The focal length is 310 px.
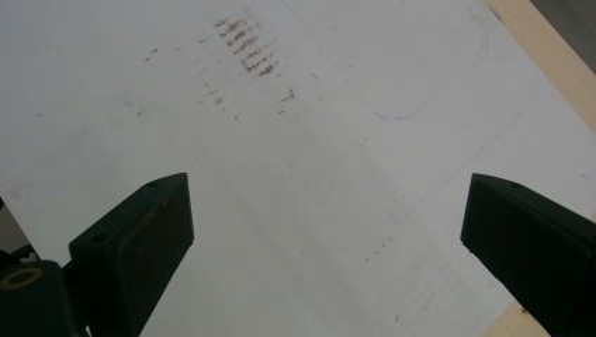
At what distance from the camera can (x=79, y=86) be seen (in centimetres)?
26.3

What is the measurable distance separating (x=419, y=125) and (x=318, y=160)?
112mm

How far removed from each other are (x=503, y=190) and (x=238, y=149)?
22.1cm

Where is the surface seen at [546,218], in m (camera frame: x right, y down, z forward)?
(0.056, 0.011, 0.068)

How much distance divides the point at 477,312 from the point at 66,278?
1.042ft

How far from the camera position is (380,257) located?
0.889 feet

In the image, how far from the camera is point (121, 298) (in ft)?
0.201

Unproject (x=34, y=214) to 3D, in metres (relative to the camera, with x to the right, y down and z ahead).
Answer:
(-0.206, 0.036, 0.237)

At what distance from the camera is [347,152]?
288mm

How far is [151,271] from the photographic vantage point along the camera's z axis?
0.072 metres

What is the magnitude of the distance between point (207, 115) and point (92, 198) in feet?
0.378

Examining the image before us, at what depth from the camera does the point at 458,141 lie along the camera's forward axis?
309 mm

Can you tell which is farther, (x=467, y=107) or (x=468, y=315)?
(x=467, y=107)

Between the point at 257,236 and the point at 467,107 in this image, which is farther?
the point at 467,107

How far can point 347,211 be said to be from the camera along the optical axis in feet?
0.904

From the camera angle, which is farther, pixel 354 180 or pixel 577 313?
pixel 354 180

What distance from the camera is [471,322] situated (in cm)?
27.1

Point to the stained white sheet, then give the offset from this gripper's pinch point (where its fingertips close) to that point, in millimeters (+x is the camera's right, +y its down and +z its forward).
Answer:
(295, 174), offset (-10, 0, 163)
